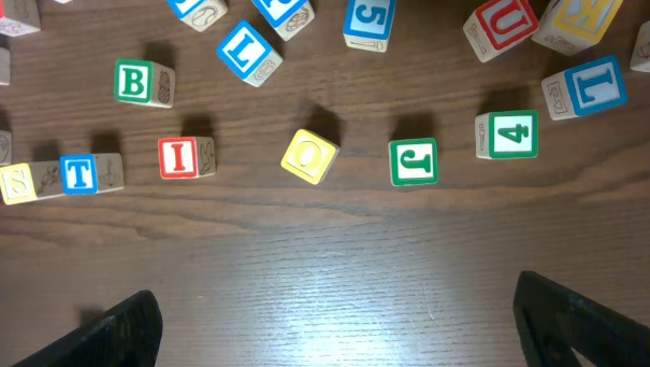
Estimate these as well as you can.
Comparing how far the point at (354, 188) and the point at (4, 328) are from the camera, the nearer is the point at (354, 188).
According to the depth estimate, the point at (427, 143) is 228 mm from the camera.
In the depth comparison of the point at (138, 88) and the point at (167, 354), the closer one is the point at (138, 88).
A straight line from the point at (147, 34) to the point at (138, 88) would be 58 mm long.
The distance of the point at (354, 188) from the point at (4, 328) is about 357 mm.
